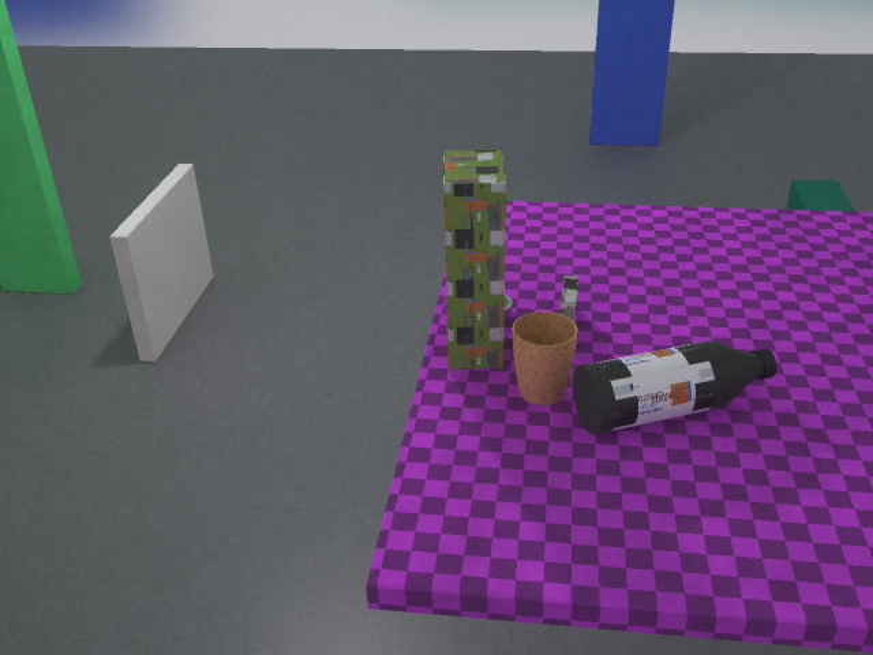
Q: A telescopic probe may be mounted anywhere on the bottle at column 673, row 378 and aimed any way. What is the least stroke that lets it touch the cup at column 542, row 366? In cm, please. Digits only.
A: 1
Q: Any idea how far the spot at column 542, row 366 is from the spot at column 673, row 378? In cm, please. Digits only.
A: 12
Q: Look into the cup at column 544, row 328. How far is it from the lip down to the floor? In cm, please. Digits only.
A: 7
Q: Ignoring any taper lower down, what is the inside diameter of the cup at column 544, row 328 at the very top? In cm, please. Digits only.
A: 6
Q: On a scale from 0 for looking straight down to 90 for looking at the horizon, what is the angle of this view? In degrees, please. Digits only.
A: 57
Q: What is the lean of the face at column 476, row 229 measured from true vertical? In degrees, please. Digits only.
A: 0
